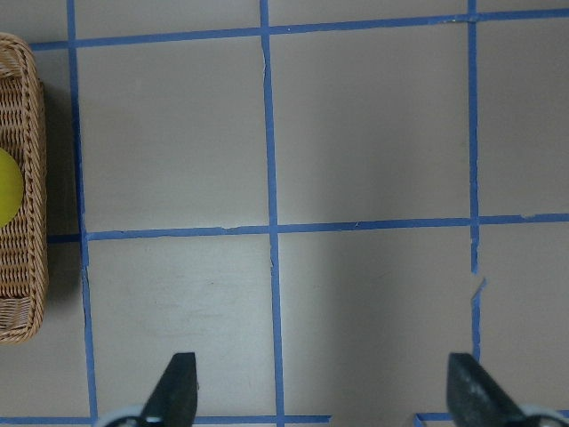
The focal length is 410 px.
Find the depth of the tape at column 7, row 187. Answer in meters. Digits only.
0.480
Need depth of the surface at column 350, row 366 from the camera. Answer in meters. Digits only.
0.507
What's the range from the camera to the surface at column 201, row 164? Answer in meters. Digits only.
0.504
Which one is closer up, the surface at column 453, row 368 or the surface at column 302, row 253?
surface at column 453, row 368
